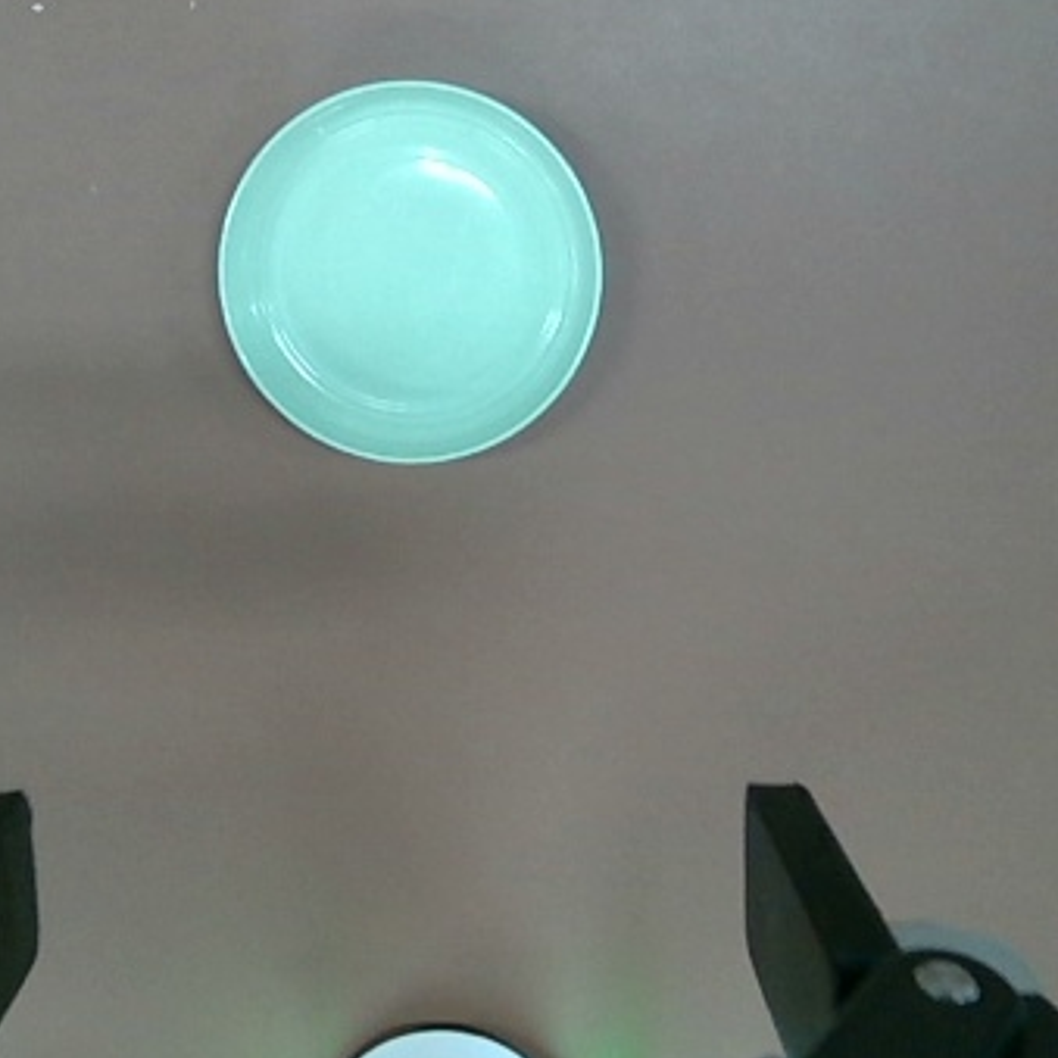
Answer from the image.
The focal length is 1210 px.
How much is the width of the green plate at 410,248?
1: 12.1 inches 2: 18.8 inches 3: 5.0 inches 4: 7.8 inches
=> 4
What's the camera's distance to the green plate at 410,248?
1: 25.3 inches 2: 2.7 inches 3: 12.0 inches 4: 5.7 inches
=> 1
